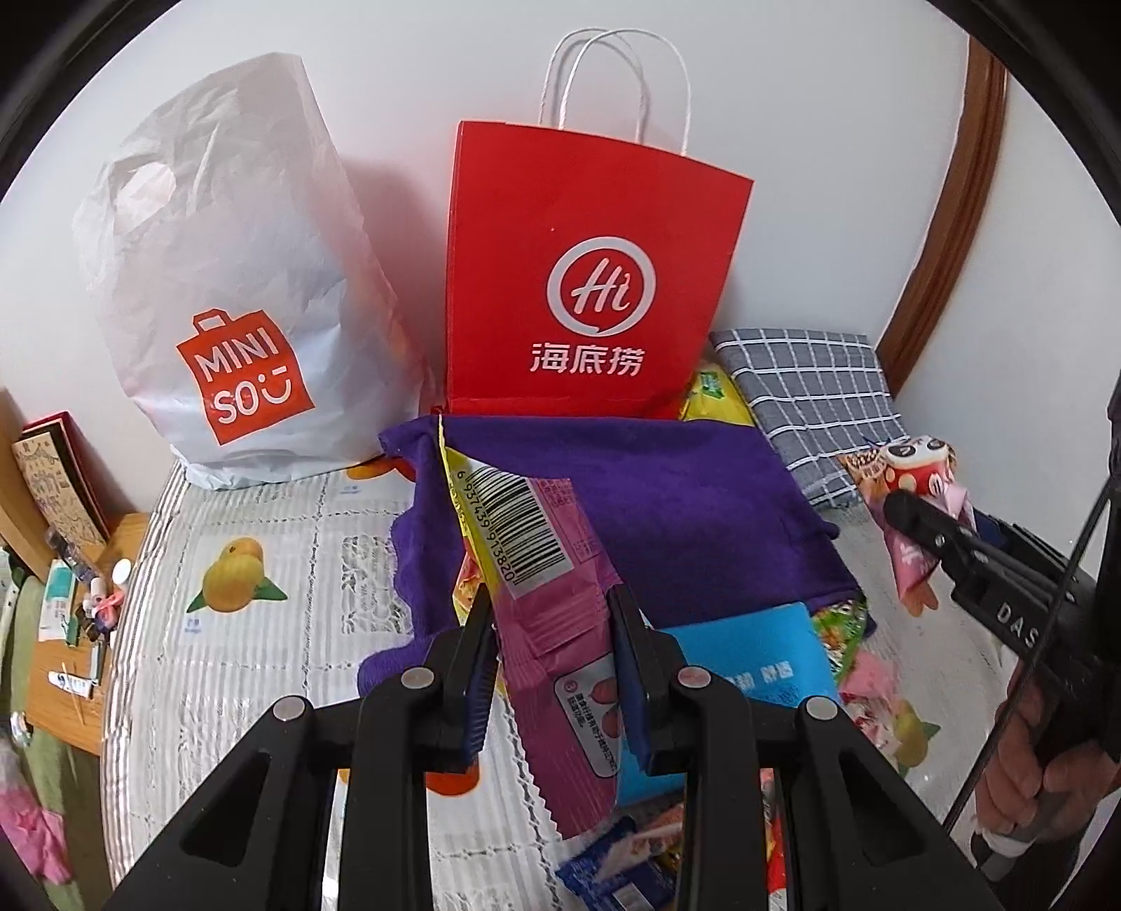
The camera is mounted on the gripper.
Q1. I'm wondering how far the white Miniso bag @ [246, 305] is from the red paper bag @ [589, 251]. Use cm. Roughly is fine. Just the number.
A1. 23

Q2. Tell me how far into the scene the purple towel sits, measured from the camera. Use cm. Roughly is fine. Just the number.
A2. 36

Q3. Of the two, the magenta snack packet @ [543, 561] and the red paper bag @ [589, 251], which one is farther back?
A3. red paper bag

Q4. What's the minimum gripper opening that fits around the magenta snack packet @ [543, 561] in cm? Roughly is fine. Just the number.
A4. 3

